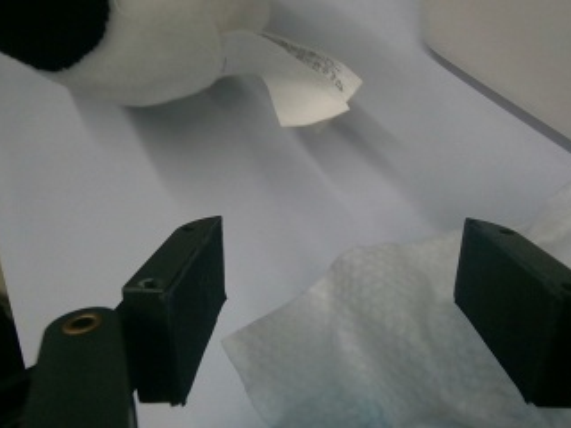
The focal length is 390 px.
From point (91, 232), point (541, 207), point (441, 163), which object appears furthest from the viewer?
point (91, 232)

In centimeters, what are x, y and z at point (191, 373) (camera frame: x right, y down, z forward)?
(-1.9, 3.2, 7.9)

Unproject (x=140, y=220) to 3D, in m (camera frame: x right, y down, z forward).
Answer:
(-0.087, 0.004, 0.237)

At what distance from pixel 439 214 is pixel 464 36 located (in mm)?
106

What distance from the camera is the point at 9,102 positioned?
1.061 ft

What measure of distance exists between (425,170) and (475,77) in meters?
0.070

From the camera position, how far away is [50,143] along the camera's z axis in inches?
11.38

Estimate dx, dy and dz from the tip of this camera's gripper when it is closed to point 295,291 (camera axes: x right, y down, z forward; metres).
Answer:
(-0.009, 0.032, 0.082)

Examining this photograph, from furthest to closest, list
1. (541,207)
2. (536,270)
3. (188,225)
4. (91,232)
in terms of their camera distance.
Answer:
(91,232) > (541,207) > (188,225) > (536,270)

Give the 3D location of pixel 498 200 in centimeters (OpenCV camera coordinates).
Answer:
(11.0, -0.7, 19.4)

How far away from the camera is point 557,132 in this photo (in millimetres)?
204

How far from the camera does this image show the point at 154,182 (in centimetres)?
24.9

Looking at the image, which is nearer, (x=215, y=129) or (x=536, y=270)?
(x=536, y=270)

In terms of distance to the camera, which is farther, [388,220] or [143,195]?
[143,195]

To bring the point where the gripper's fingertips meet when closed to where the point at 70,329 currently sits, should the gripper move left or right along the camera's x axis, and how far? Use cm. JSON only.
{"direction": "left", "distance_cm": 4.9}

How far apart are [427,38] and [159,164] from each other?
19.4cm

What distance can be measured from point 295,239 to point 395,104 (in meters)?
0.109

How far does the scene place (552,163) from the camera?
19.7cm

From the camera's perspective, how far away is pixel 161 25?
16.8 centimetres

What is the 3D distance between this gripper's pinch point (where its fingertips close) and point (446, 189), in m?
0.118

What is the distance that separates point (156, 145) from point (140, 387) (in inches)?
8.50

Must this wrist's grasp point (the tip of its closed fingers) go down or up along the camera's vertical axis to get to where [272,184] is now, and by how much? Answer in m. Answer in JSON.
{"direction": "up", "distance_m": 0.024}

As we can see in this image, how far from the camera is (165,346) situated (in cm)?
7.0

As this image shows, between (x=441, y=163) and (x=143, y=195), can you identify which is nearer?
(x=441, y=163)

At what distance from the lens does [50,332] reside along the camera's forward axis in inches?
2.50

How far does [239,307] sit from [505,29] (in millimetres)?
193

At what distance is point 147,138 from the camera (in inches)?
10.68
